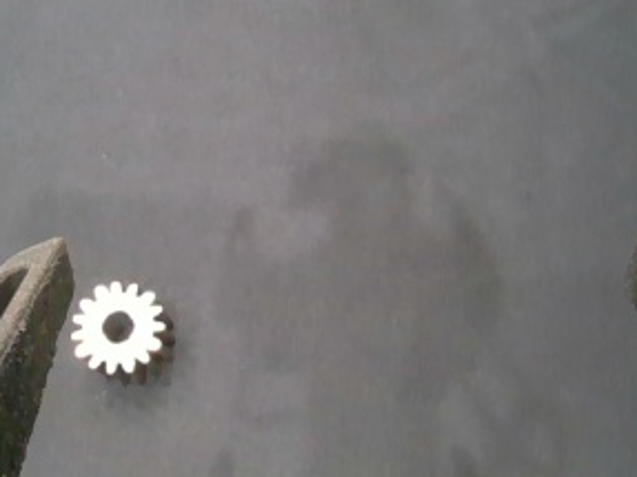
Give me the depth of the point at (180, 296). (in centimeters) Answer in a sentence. The point at (180, 296) has a depth from the camera of 34.8 cm.
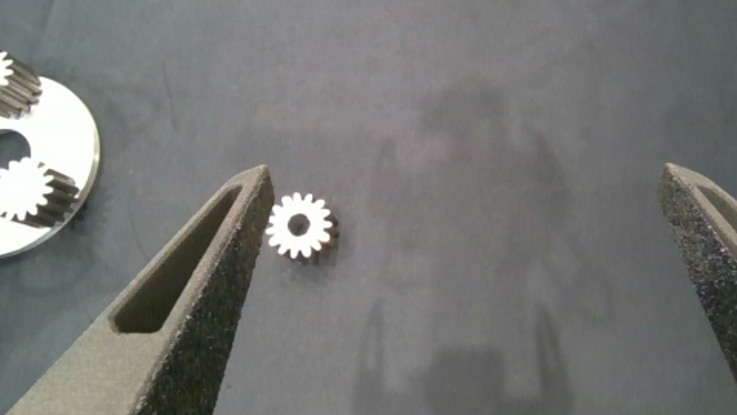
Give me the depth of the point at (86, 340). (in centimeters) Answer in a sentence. The point at (86, 340) has a depth from the camera of 8.0 cm.
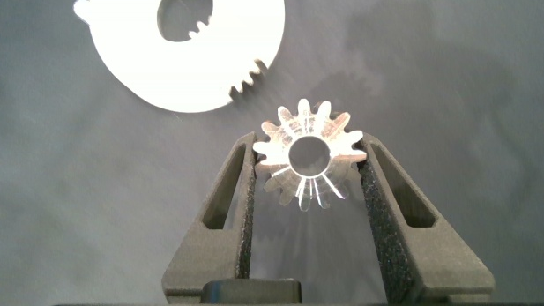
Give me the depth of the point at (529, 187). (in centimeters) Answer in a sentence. The point at (529, 187) has a depth from the camera of 19.2 cm.
